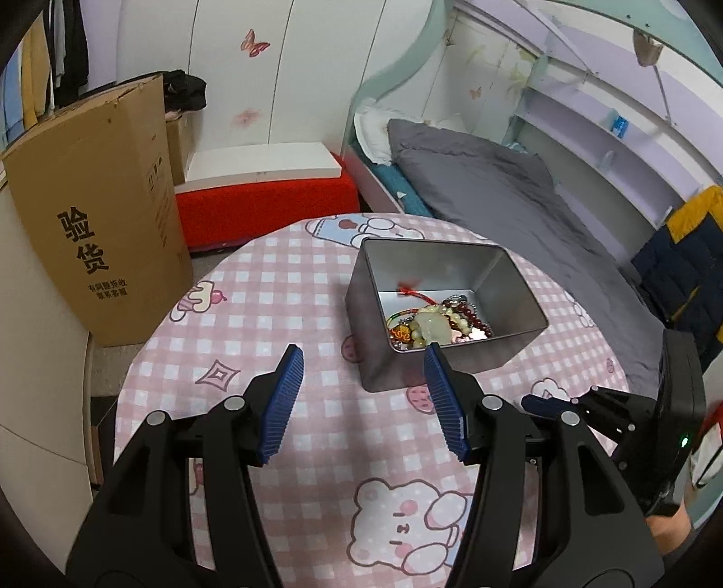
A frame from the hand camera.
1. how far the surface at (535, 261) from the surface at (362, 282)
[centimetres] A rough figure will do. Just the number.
77
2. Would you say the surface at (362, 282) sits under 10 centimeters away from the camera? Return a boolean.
false
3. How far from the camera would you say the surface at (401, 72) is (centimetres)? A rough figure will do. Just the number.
106
